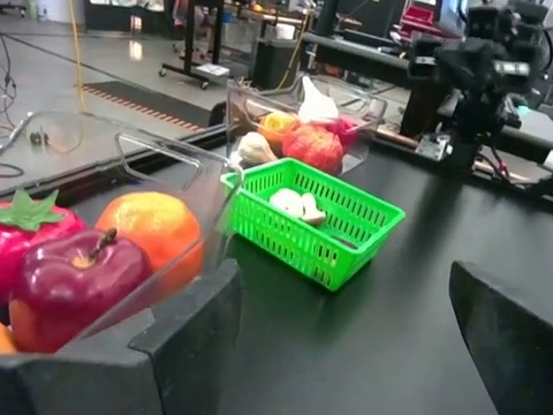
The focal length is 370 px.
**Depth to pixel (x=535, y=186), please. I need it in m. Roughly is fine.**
0.64 m

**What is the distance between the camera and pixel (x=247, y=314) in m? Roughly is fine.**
0.29 m

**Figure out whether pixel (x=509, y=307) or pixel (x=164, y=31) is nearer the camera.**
pixel (x=509, y=307)

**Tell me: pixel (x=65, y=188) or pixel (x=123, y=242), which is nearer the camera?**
pixel (x=123, y=242)

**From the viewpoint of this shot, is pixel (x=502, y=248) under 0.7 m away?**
yes

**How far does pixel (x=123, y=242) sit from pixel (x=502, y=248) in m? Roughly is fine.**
0.44 m

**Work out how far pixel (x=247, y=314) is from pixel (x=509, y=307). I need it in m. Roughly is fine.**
0.24 m

